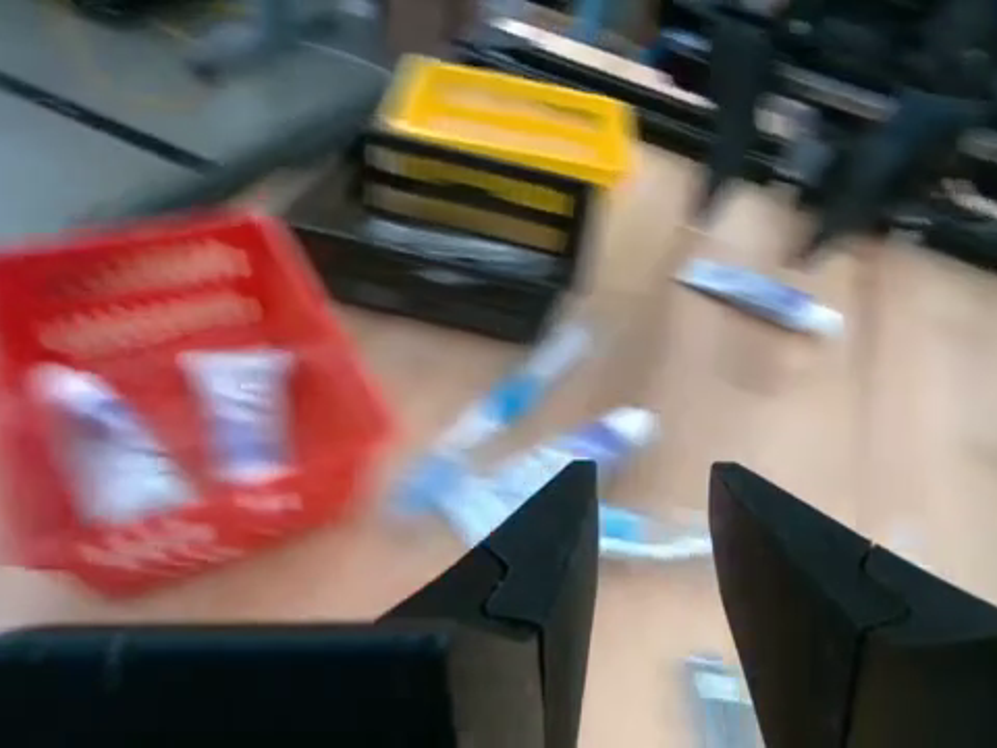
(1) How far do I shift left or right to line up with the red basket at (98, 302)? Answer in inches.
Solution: 8.8 inches left
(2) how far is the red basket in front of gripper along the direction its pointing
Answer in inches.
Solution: 7.2 inches
